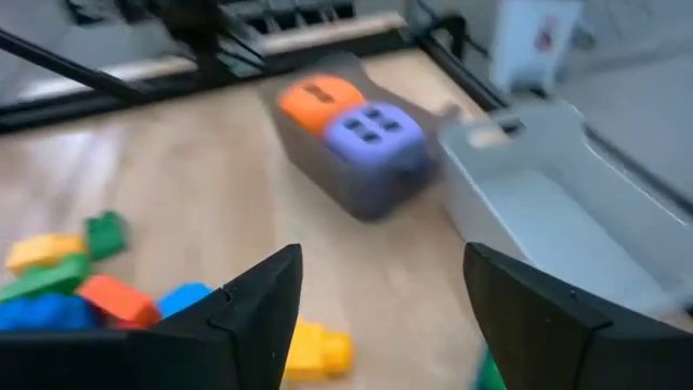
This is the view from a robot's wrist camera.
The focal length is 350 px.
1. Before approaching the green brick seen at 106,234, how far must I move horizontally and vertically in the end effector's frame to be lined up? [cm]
Left: 26.0 centimeters, down: 10.6 centimeters
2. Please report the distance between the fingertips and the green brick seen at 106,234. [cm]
36.1 centimeters
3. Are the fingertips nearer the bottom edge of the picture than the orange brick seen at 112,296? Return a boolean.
False
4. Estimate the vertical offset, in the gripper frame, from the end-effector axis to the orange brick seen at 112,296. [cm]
Down: 12.1 centimeters
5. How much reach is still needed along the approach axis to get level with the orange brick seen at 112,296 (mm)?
144 millimeters
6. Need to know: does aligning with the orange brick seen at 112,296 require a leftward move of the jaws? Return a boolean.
True
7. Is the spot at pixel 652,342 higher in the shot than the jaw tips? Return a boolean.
False
